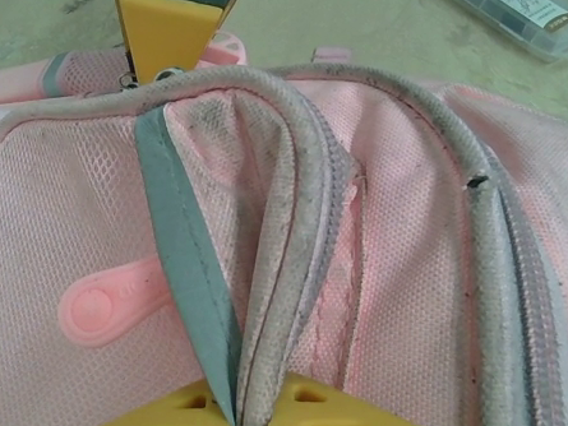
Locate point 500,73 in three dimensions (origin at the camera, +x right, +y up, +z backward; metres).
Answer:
(0.147, 0.095, -0.351)

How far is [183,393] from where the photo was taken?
0.263 feet

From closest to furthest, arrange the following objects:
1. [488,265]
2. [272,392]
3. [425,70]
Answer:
[272,392] < [488,265] < [425,70]

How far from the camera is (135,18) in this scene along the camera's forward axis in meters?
0.16

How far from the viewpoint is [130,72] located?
0.565 feet

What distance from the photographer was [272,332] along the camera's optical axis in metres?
0.08

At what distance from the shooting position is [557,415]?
8.9 cm

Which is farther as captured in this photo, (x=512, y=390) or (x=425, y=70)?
(x=425, y=70)

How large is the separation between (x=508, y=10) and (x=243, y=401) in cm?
36.7

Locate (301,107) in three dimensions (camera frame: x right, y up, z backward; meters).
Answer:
(0.003, 0.021, -0.100)

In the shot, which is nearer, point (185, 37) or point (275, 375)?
point (275, 375)

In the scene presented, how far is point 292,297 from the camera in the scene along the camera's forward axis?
8.3 cm

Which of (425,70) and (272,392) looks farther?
(425,70)

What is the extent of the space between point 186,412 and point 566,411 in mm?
65

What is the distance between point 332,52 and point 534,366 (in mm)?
309

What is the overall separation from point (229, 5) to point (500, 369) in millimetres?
138

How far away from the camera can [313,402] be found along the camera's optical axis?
0.08 metres

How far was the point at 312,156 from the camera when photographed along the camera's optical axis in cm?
9.4

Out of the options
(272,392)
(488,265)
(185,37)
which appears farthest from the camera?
(185,37)

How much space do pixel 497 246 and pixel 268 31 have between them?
1.065 feet

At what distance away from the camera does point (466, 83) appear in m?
0.35

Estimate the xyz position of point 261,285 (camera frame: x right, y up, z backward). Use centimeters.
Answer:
(-0.4, -1.2, -8.6)

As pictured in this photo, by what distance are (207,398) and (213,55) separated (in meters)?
0.14
